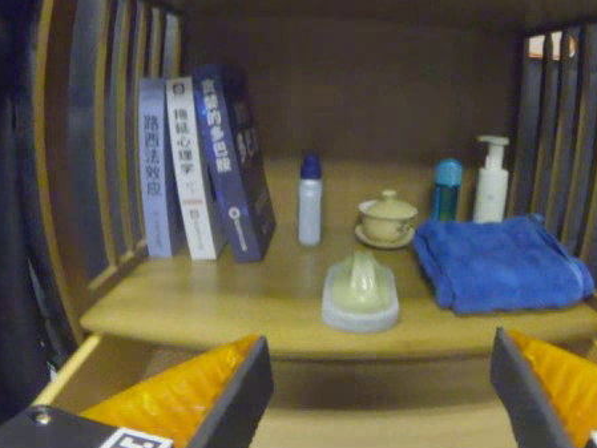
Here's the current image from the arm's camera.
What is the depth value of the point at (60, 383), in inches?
Approximately 12.5 inches

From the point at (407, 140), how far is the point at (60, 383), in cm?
Approximately 58.2 centimeters

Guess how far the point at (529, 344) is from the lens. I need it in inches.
Approximately 4.9 inches

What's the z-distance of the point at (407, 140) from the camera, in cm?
Approximately 63.2 centimeters

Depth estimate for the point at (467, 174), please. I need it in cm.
Approximately 64.4 centimeters

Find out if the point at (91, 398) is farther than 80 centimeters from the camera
No

